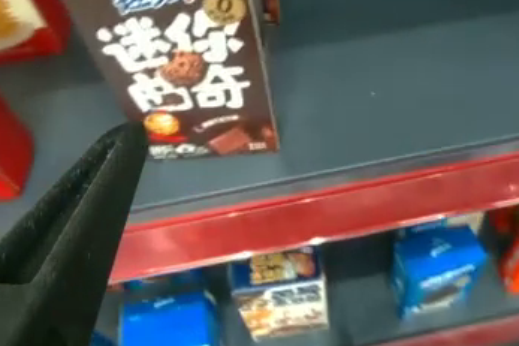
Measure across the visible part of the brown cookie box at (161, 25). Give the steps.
True size ≈ 8.6 cm
Opposite edges: (80, 30), (259, 21)
Apparent size = √((259 − 80)² + (30 − 21)²) = 179 px
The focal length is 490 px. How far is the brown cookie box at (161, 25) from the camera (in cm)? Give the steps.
Depth = focal length × true size ÷ apparent size = 490 × 8.6 ÷ 179 = 23.5 cm
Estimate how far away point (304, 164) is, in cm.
31.4
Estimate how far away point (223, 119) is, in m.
0.29
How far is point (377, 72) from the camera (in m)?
0.36
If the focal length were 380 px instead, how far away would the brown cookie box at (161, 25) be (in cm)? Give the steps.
Depth = focal length × true size ÷ apparent size = 380 × 8.6 ÷ 179 = 18.3 cm
